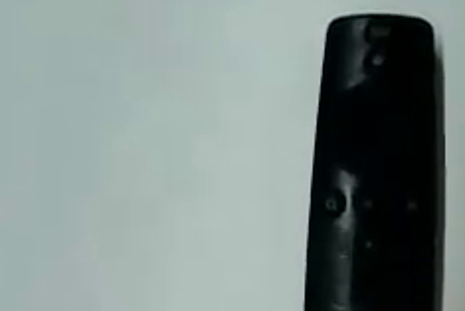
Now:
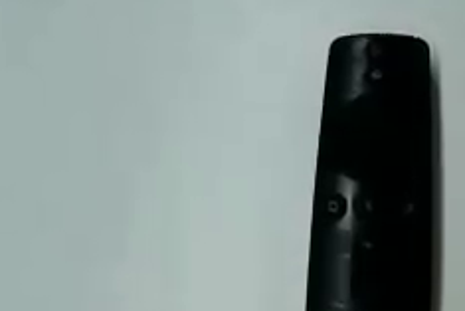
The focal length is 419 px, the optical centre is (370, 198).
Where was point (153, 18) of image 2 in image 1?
out of view
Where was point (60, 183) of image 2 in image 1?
[228, 180]
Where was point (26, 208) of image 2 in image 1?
[172, 218]
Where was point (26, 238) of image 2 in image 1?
[180, 257]
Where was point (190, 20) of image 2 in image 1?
out of view
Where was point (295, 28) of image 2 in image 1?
out of view
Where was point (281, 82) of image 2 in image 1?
out of view
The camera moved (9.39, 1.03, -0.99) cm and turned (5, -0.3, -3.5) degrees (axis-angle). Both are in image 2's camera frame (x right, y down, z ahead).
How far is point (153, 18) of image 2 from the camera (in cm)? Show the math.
Same point in image 1: out of view, so can't triangulate
Depth: about 18.0 cm
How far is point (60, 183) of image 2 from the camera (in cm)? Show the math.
Same point in image 1: (228, 180)
Lens distortion: too large to triangulate
Depth: about 15.6 cm
